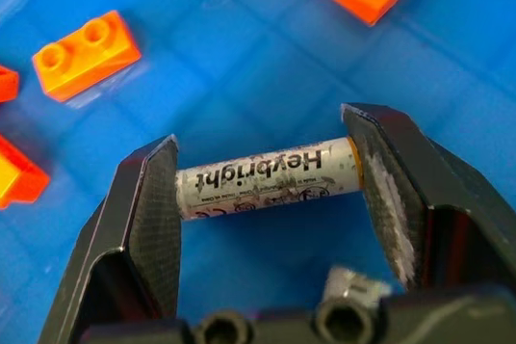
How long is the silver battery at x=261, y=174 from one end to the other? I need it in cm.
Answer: 4.6 cm end to end.
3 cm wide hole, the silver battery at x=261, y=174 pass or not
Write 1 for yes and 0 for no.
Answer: 1
